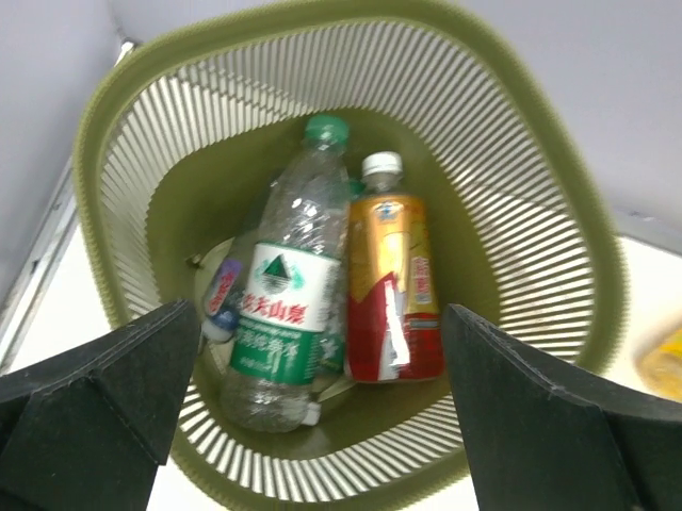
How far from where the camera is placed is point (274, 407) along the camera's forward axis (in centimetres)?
33.3

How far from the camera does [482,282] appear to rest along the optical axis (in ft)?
1.155

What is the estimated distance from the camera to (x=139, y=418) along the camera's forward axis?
10.6 cm

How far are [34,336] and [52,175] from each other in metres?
0.181

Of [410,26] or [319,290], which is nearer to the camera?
[410,26]

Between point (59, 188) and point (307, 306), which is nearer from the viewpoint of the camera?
point (307, 306)

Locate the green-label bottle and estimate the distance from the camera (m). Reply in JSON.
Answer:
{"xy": [286, 309], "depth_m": 0.339}

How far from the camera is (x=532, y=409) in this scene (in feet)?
0.264

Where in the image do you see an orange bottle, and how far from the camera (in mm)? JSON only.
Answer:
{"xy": [391, 297], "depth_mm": 334}

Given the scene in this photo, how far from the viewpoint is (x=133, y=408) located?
0.102 metres

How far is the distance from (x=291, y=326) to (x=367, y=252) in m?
0.078

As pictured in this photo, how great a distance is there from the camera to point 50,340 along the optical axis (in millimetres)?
445

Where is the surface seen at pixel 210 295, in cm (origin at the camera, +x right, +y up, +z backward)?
(-12.2, -3.7, -42.8)

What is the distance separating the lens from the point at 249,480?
21.1cm

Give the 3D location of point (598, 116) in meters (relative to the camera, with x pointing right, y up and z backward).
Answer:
(0.275, 0.149, -0.498)

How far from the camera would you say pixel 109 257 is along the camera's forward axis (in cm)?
20.4

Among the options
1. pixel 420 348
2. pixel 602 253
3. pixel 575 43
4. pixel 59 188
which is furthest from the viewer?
pixel 59 188

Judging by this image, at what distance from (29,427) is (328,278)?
0.940 feet

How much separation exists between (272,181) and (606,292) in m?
0.272
